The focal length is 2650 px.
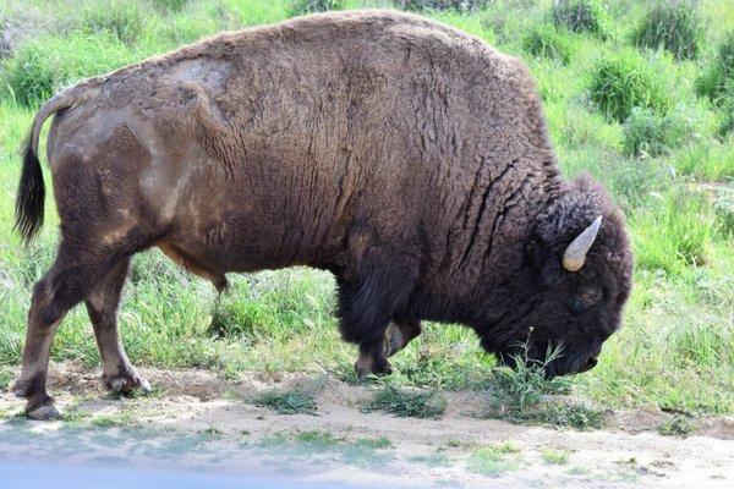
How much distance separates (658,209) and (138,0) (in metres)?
8.67

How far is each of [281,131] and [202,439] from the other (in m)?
2.09

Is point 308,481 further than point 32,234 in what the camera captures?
No

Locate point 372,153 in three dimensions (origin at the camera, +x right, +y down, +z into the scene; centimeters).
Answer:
(3, -46, 1343)

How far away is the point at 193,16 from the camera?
2502 cm

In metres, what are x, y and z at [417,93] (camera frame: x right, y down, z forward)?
(0.26, -0.78, 13.66)

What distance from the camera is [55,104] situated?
12758 millimetres

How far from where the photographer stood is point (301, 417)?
1274 cm

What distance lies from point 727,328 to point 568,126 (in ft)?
20.0

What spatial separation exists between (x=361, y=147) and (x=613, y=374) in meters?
1.98

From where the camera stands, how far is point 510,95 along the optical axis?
14.0 metres

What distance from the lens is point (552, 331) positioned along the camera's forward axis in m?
13.9

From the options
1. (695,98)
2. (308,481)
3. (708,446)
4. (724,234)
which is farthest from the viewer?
(695,98)

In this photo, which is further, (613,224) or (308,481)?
(613,224)

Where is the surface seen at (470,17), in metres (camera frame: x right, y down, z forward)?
(0.98, -2.16, 25.12)

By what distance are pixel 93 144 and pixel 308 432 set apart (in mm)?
1712

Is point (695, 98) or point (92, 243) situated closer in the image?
point (92, 243)

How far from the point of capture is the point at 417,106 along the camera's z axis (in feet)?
44.7

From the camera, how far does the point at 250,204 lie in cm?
1314

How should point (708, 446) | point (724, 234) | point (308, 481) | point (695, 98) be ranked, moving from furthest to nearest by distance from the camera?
point (695, 98)
point (724, 234)
point (708, 446)
point (308, 481)

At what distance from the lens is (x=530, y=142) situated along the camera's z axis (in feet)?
46.4

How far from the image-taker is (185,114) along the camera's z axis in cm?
1278

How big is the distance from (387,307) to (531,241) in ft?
2.79
